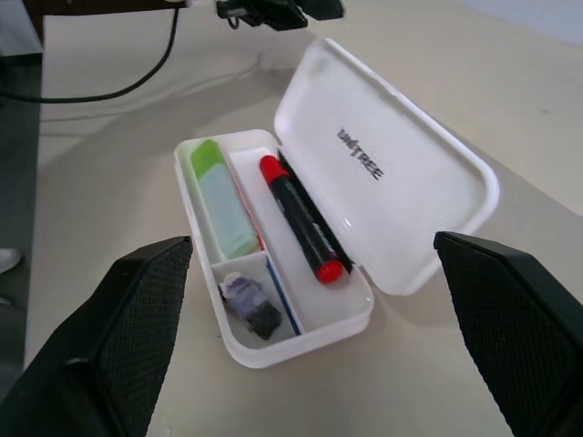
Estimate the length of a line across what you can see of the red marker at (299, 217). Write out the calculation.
Actual size ~ 1.6 cm
Endpoints: (288, 224), (309, 213)
Size in the image = sqrt((309 - 288)**2 + (224 - 213)**2) = 24 px
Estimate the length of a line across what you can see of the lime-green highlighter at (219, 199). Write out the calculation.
Actual size ~ 2.6 cm
Endpoints: (205, 205), (237, 192)
Size in the image = sqrt((237 - 205)**2 + (205 - 192)**2) = 35 px
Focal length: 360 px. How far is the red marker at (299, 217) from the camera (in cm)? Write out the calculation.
Distance = focal length * actual size / size in the image = 360 * 1.6 / 24 = 24.0 cm
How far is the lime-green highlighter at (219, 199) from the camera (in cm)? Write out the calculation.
Distance = focal length * actual size / size in the image = 360 * 2.6 / 35 = 26.7 cm
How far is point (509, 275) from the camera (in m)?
0.070
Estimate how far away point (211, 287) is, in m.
0.213
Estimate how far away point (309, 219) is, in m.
0.240
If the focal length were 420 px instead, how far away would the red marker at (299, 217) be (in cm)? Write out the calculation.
Distance = focal length * actual size / size in the image = 420 * 1.6 / 24 = 28.0 cm
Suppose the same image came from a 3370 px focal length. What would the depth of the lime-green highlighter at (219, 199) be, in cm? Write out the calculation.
Distance = focal length * actual size / size in the image = 3370 * 2.6 / 35 = 250.3 cm
